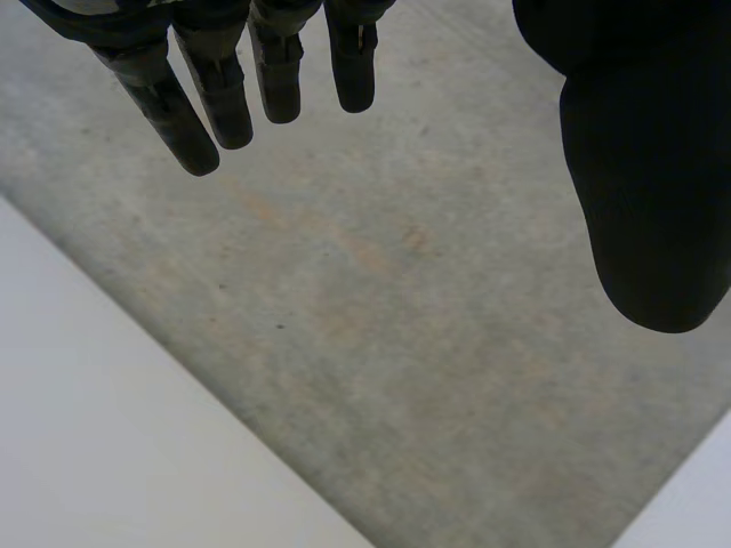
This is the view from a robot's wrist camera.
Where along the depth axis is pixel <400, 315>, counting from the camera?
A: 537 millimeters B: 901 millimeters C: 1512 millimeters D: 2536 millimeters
A: 537 millimeters
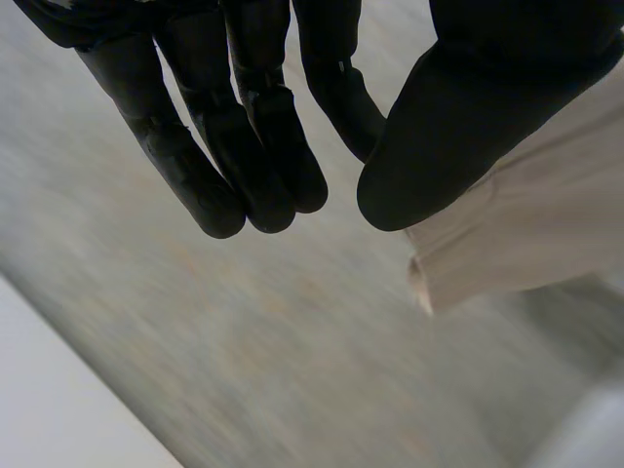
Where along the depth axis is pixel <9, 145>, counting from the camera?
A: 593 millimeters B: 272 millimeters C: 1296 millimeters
A: 593 millimeters
